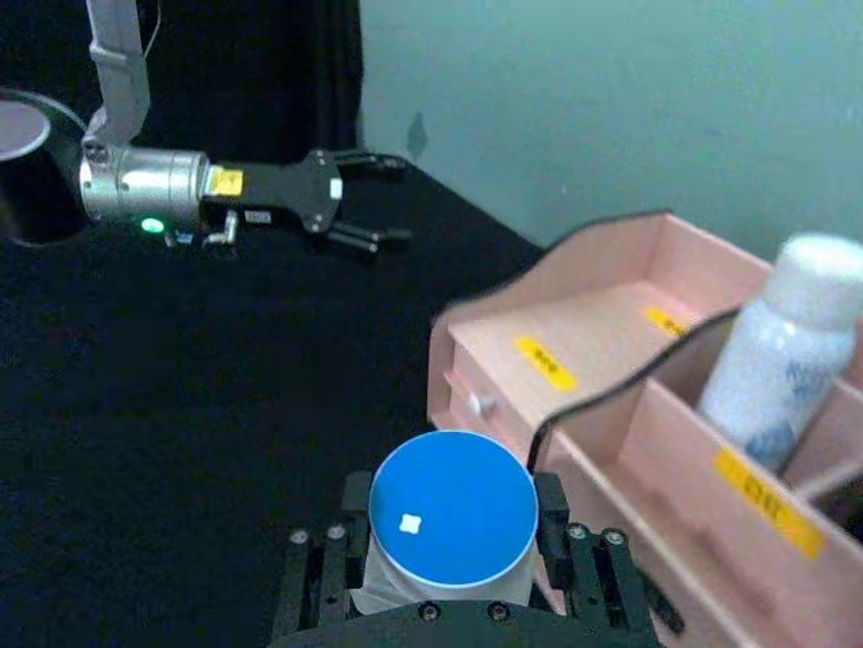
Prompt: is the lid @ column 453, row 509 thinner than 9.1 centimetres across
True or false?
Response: True.

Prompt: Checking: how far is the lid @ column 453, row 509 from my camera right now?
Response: I'd say 14.6 centimetres.

